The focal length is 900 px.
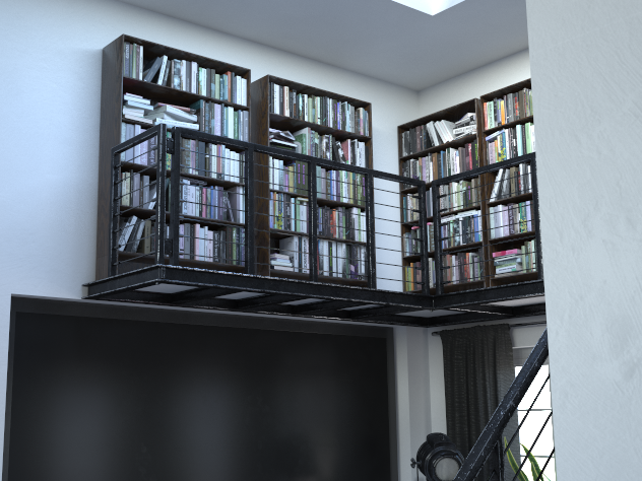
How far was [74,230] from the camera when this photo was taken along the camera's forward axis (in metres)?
5.68

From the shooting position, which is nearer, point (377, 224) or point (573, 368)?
point (573, 368)

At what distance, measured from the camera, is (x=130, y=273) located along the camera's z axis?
204 inches

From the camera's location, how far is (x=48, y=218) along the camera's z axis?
557 centimetres

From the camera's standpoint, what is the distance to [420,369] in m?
7.53

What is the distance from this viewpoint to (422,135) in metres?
7.59

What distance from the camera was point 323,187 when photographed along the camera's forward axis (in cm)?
677

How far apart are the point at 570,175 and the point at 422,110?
686cm

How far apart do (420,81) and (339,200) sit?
162 centimetres

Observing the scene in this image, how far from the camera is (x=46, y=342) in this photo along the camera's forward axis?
555cm

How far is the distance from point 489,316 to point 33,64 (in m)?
3.87

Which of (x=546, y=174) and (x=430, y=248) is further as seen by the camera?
(x=430, y=248)

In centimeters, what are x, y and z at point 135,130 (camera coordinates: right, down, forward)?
(-120, -71, 577)

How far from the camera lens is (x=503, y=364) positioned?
6893 millimetres

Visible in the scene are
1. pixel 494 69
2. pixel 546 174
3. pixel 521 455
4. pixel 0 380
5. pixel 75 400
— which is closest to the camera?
pixel 546 174

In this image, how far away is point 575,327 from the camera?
1.22m

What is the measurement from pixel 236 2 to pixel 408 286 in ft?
8.99

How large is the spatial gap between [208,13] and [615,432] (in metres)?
5.70

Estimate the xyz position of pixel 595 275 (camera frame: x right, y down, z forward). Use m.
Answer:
(0.36, 0.05, 1.20)

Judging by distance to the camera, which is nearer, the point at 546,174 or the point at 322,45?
the point at 546,174

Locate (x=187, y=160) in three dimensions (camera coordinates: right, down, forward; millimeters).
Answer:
(-899, -537, 6012)

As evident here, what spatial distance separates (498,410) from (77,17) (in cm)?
450

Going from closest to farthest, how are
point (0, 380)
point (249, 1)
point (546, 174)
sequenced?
point (546, 174), point (0, 380), point (249, 1)
